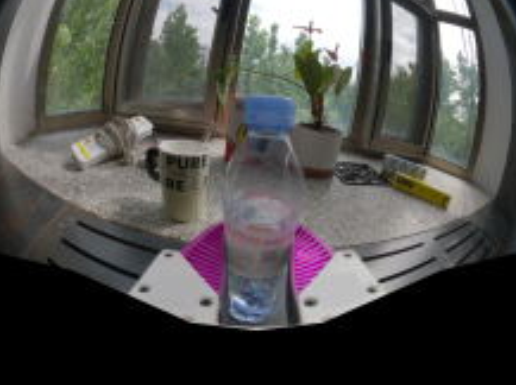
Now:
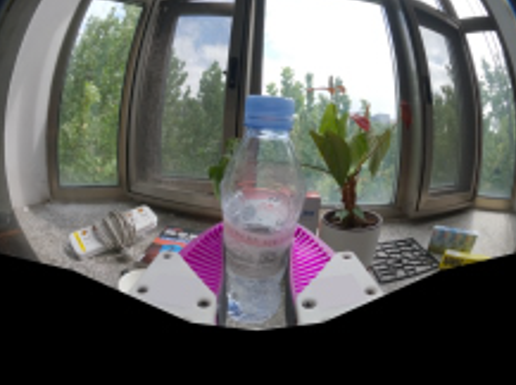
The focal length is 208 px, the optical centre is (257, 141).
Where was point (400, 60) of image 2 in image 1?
[368, 23]
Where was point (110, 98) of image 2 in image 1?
[103, 27]
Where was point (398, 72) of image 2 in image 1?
[364, 32]
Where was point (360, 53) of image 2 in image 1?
[334, 11]
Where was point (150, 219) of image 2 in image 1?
[147, 127]
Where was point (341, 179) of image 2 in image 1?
[312, 93]
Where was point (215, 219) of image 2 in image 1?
[196, 134]
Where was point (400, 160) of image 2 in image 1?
[357, 100]
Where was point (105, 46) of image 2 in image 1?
out of view
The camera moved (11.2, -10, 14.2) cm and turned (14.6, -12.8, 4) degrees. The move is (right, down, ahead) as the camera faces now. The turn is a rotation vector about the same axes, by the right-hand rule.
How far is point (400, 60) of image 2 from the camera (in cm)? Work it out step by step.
Same point in image 1: (368, 23)
Lens distortion: too large to triangulate
Estimated depth ≈ 73.4 cm
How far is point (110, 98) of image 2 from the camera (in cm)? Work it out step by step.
Same point in image 1: (103, 27)
Lens distortion: too large to triangulate
Estimated depth ≈ 85.8 cm
